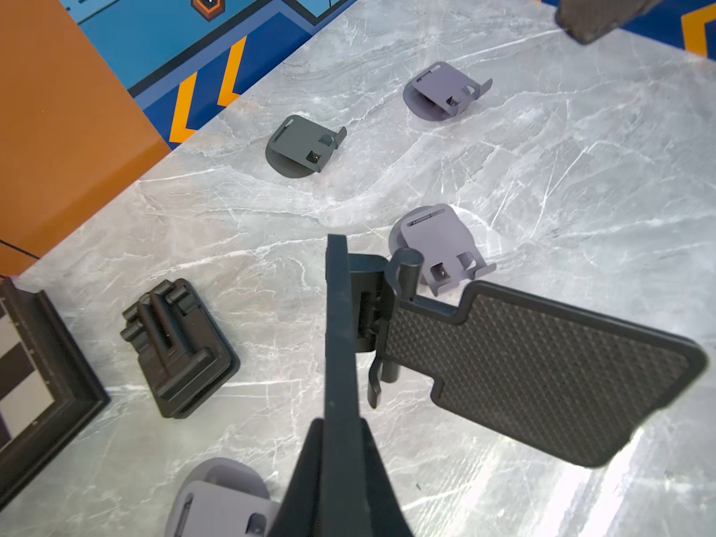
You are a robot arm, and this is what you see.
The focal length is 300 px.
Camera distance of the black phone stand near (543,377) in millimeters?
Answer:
approx. 107 mm
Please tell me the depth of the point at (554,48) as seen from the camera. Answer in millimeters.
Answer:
approx. 419 mm
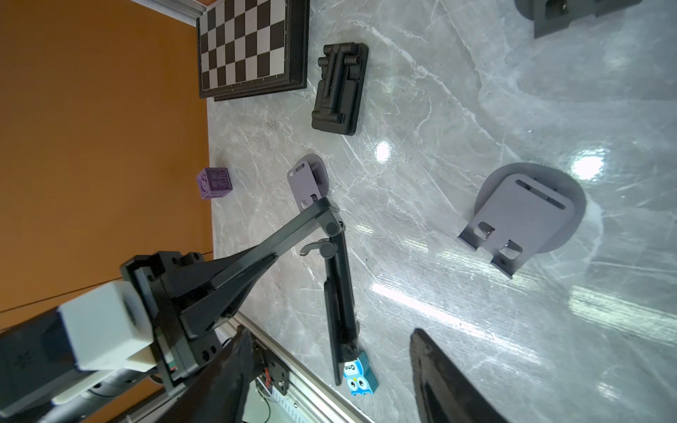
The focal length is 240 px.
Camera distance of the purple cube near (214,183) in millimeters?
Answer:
approx. 563 mm
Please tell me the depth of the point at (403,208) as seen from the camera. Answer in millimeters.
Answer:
approx. 323 mm
